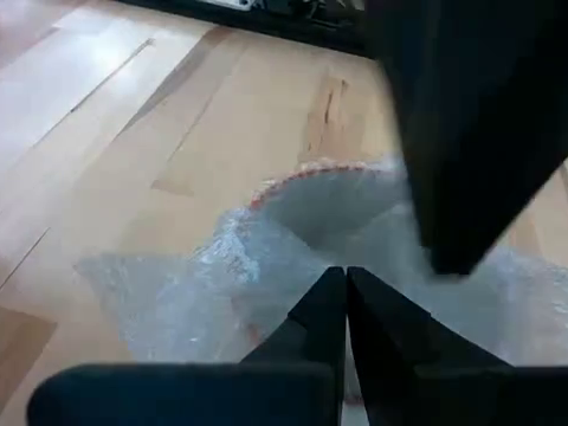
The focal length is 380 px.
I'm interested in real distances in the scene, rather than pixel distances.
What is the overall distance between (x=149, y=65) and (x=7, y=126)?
12.1 cm

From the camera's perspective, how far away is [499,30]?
0.229 feet

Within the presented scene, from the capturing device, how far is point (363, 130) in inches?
12.46

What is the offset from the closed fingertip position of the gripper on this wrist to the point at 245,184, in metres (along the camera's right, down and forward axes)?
(-0.044, -0.040, 0.158)

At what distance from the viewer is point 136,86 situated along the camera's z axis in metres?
0.324

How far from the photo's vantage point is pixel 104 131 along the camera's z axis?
288 mm

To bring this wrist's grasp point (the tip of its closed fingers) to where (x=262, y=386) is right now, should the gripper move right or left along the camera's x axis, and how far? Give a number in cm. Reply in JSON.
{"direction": "left", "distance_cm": 2.0}

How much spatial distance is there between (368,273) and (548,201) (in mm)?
261

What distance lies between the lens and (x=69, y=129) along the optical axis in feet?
0.936

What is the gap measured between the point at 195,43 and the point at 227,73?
0.058m

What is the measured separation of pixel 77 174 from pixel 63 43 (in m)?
0.170

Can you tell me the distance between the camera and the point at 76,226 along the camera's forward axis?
0.767 feet

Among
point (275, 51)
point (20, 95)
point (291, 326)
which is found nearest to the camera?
point (291, 326)

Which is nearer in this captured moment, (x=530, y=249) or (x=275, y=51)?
(x=530, y=249)

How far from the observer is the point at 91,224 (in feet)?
0.774

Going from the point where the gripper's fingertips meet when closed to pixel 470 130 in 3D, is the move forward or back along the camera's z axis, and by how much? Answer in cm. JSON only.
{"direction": "back", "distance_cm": 2.7}

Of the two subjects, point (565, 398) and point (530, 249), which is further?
point (530, 249)

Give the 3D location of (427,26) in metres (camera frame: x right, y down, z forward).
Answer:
(0.027, -0.035, 0.071)

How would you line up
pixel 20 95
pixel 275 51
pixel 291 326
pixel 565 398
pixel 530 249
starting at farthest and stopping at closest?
pixel 275 51 → pixel 20 95 → pixel 530 249 → pixel 291 326 → pixel 565 398

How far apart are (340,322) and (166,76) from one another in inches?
12.58

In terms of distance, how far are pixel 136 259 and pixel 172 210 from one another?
0.040m

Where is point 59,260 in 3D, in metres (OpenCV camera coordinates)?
(-0.123, 0.026, 0.219)

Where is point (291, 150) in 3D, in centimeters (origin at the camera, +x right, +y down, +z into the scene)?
(0.6, -4.7, 29.2)

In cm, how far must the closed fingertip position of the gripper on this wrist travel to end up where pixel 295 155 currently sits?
19.2

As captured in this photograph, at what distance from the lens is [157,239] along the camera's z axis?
0.233m

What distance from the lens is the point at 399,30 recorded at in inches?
3.08
